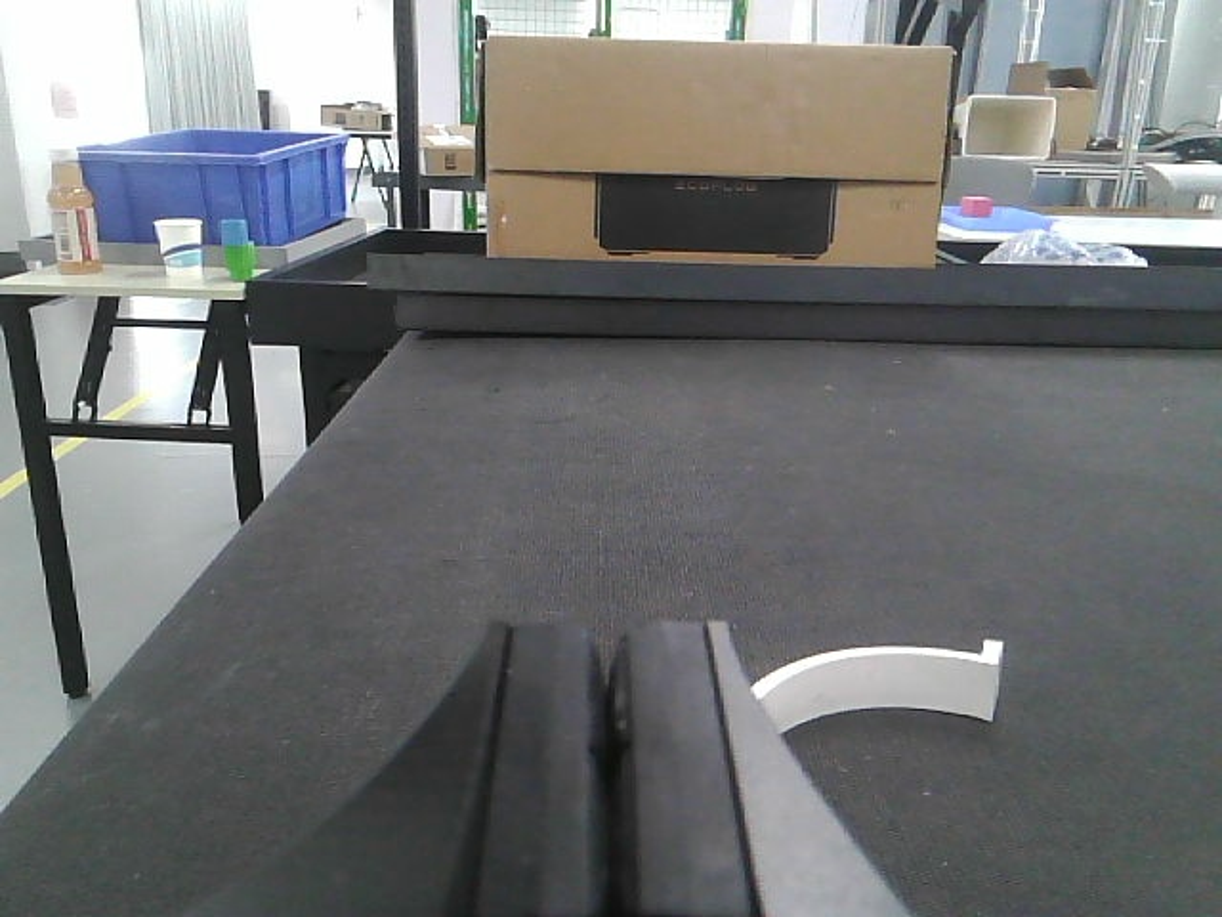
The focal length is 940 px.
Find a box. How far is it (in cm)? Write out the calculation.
Position in the image: (716, 151)
Edge pixels: (487, 146), (945, 158)
Size in pixels = √((945 − 487)² + (158 − 146)²) = 458 px
Physical size ≈ 45.3 cm
Depth = focal length × physical size / size in pixels = 940 × 45.3 / 458 = 93.0 cm
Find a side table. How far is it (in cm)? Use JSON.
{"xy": [115, 276], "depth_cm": 133.9}
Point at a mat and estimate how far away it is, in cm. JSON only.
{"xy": [764, 476], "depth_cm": 60.7}
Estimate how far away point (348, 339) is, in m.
1.277
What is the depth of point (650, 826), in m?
0.077
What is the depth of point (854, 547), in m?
0.514
